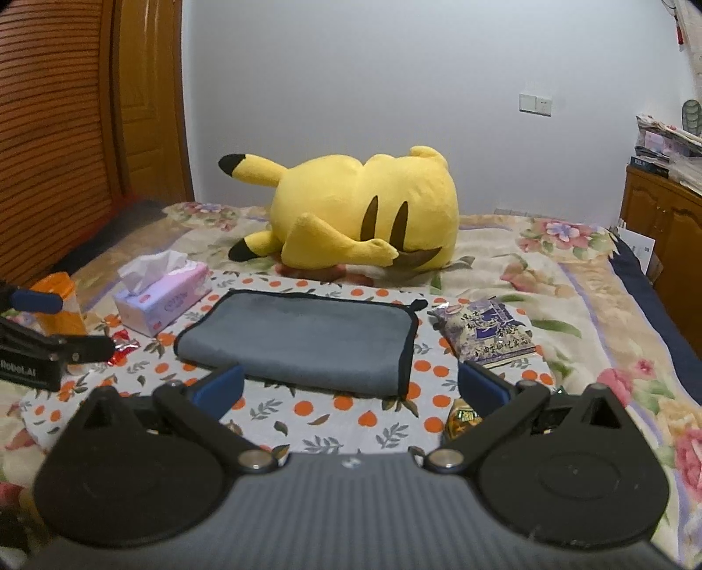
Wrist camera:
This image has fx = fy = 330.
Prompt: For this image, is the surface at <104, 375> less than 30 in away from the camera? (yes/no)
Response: Yes.

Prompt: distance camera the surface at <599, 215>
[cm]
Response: Roughly 133.7 cm from the viewpoint.

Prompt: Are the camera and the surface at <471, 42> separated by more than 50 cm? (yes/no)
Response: Yes.

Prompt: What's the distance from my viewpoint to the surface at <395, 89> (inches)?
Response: Roughly 52.9 in from the viewpoint.

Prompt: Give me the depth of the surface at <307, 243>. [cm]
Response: Its depth is about 54.8 cm.

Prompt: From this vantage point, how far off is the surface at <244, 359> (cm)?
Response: Looks like 35.8 cm.

